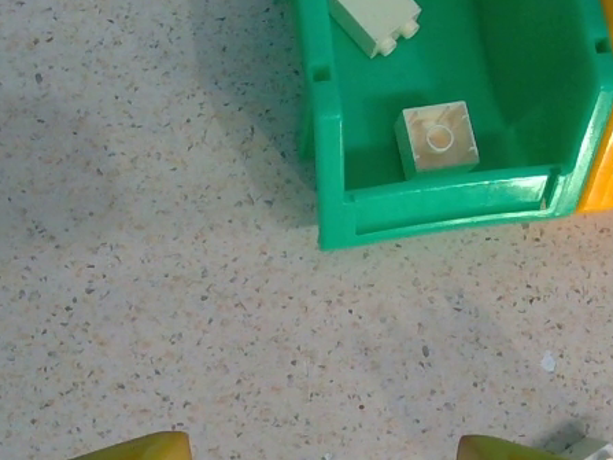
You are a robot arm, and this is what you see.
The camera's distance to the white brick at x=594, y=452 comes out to 0.234 m.
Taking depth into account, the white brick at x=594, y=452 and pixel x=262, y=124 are 0.223 m apart.
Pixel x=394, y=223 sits 0.240 m from the camera.
